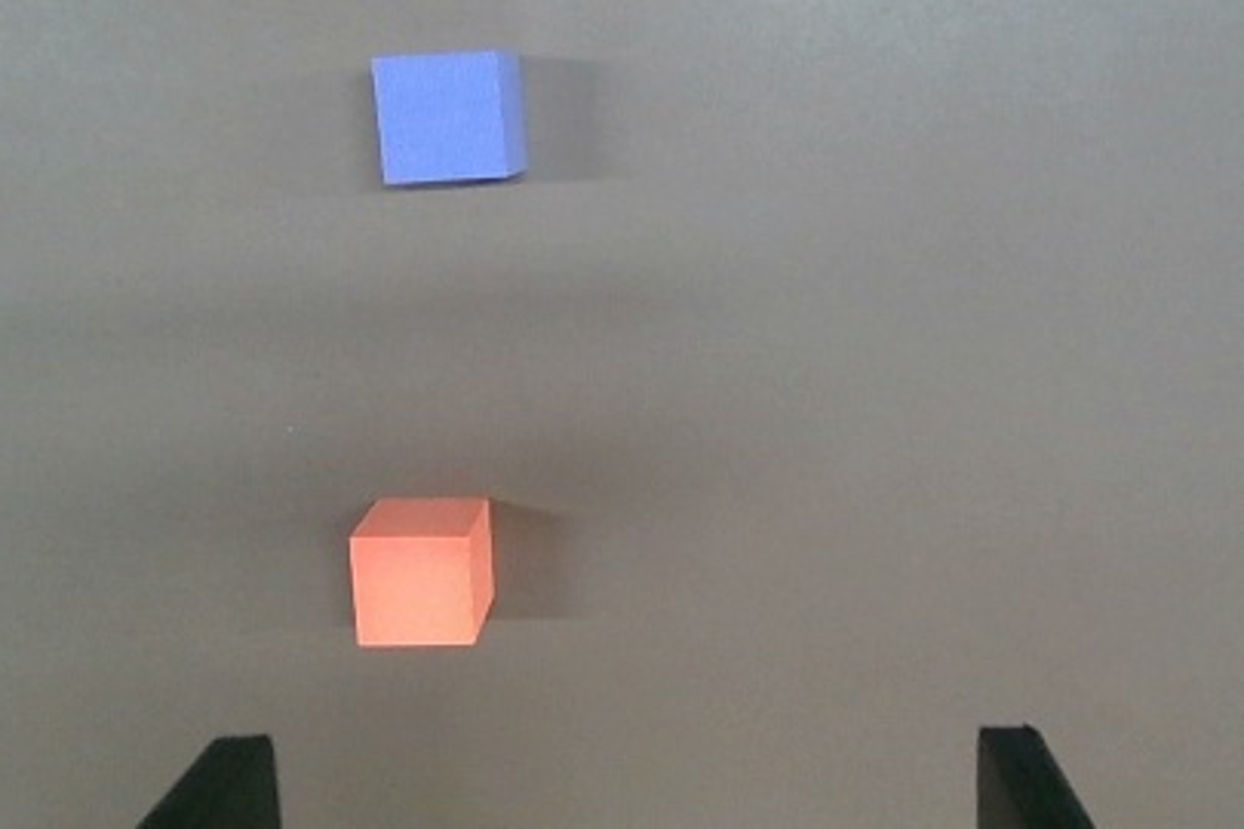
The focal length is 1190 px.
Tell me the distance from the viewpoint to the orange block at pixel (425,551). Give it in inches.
24.0

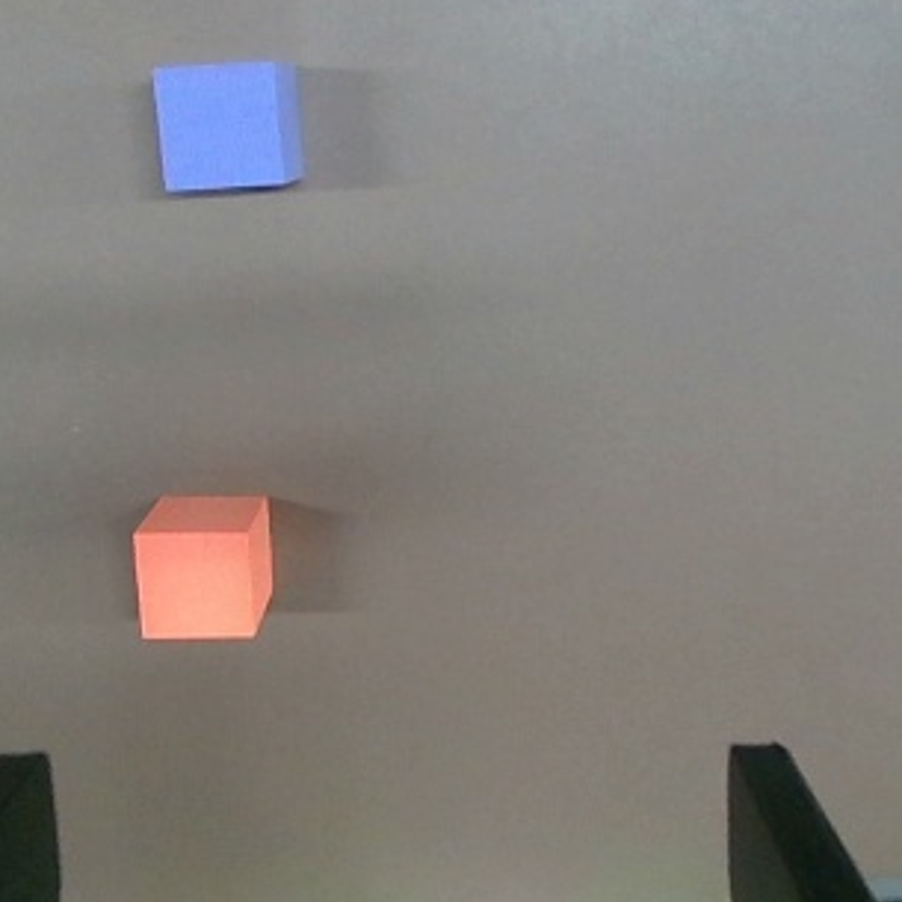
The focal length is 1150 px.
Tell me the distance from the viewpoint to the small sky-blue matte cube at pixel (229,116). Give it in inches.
21.9

